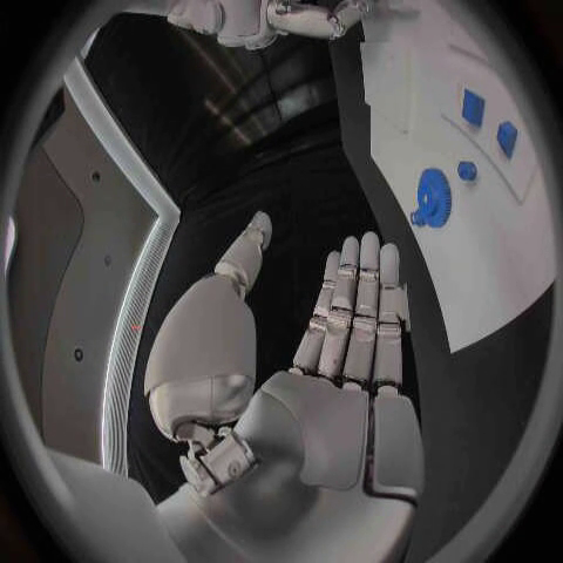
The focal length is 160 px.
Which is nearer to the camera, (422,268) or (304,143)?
(422,268)

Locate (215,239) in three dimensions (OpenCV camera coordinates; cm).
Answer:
(-48.4, -23.6, 106.1)

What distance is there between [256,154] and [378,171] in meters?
1.230

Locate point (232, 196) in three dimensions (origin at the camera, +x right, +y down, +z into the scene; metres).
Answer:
(-0.419, -0.562, 1.214)

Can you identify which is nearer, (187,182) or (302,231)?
(302,231)

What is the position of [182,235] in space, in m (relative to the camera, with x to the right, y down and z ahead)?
(-0.952, -0.348, 1.307)

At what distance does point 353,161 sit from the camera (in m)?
0.506

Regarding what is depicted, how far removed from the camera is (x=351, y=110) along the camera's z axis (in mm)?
348

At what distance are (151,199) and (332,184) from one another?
5.839 ft

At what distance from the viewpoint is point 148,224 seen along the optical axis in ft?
4.080

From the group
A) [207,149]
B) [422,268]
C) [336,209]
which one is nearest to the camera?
[422,268]

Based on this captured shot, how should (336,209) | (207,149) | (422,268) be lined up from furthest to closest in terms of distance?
(207,149)
(336,209)
(422,268)

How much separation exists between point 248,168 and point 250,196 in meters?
0.335

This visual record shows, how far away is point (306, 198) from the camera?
0.898 meters

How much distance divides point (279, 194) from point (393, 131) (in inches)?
35.01

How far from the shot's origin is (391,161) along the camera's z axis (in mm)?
225

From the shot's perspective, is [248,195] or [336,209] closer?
[336,209]

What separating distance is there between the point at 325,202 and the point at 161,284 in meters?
1.364

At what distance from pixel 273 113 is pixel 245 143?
335 mm

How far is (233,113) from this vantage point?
2.901ft

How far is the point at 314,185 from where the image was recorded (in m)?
0.920

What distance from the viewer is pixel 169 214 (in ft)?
4.722

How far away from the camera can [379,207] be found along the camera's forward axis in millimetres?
366
